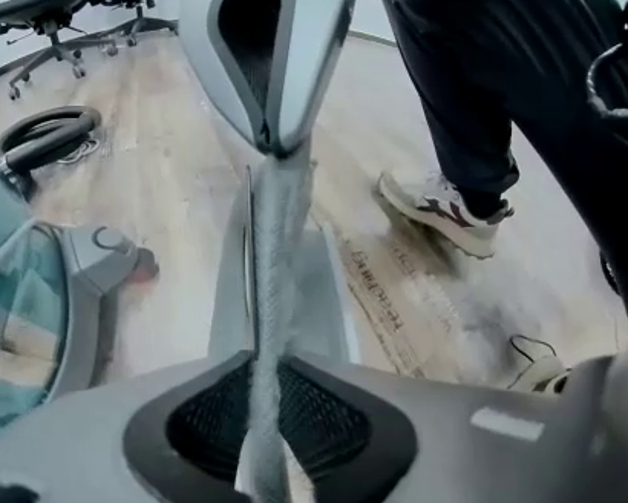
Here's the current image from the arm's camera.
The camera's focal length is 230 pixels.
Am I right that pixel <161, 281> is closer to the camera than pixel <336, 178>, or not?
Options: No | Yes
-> Yes
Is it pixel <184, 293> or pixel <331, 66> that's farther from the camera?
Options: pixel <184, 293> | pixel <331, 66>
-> pixel <184, 293>
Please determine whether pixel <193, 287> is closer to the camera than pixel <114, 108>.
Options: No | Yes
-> Yes
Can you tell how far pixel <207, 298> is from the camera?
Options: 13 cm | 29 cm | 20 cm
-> 29 cm
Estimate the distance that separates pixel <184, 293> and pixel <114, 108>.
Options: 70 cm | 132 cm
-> 70 cm
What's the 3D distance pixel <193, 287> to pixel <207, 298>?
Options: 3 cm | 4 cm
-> 3 cm
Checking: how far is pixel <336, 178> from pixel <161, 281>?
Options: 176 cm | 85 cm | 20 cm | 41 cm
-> 41 cm
